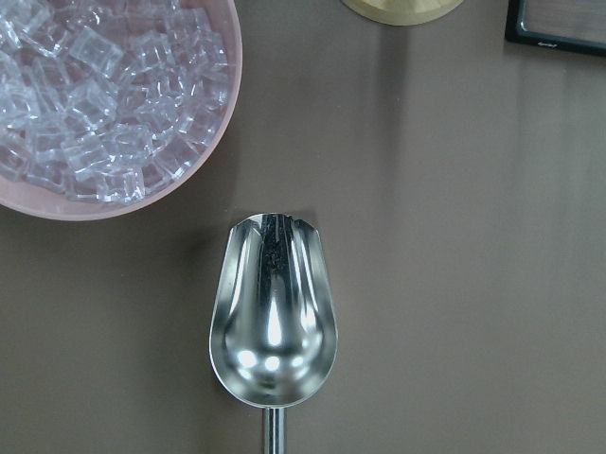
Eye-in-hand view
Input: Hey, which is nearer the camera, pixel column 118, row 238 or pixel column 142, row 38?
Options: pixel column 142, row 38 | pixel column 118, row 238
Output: pixel column 142, row 38
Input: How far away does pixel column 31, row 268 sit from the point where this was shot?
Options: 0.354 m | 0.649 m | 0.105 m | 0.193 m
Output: 0.354 m
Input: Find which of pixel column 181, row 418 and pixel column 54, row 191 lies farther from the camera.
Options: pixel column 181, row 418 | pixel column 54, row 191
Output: pixel column 181, row 418
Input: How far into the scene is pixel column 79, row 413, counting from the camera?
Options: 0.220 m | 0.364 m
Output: 0.364 m
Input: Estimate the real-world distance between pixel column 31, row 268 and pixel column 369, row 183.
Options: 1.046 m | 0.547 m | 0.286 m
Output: 0.286 m
